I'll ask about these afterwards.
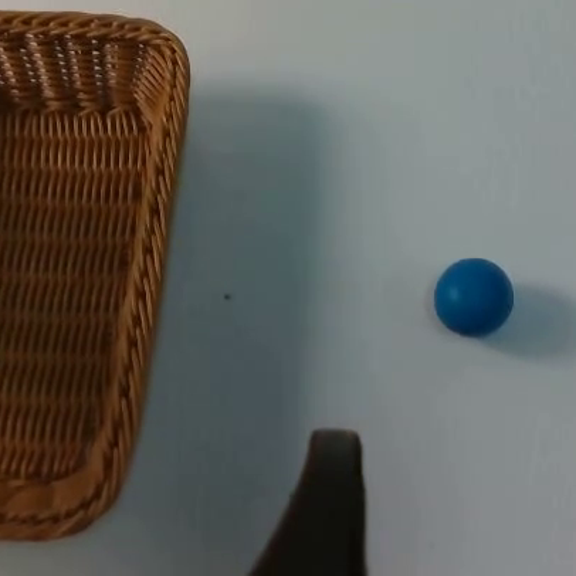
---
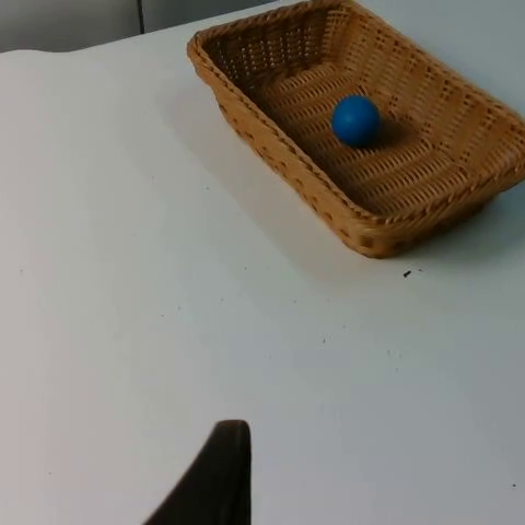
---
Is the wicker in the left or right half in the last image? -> right
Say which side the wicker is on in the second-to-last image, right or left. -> left
